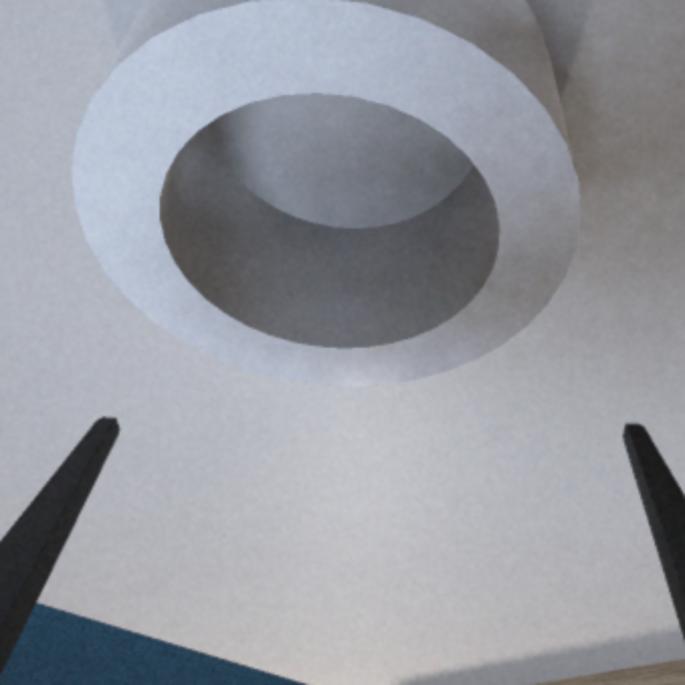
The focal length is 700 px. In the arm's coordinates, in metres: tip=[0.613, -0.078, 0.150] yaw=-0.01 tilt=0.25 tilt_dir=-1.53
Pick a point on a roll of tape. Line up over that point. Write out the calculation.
Roll of tape: pixel (350, 33)
Going straight down, the gripper lands at: (385, 133)
Error right in the picture ≈ -0.004 m
Error up in the picture ≈ 0.053 m
Picture right, in the arm's axes = (cos(yaw), sin(yaw)) = (cos(-0.01), sin(-0.01)) = (1.000, -0.010)
Picture up, in the arm's axes = (-sin(yaw), cos(yaw)) = (0.010, 1.000)
Move = error right × picture right + error up × picture up = -0.004 × (1.000, -0.010) + 0.053 × (0.010, 1.000) = (-0.003, 0.053) m
New position = tip + move = (0.613, -0.078) + (-0.003, 0.053) = (0.610, -0.025) m
Length of the move = √((-0.003)² + 0.053²) = 0.053 m
Lined up already (within 0.02 m)? 0.053 ≥ 0.02, so no
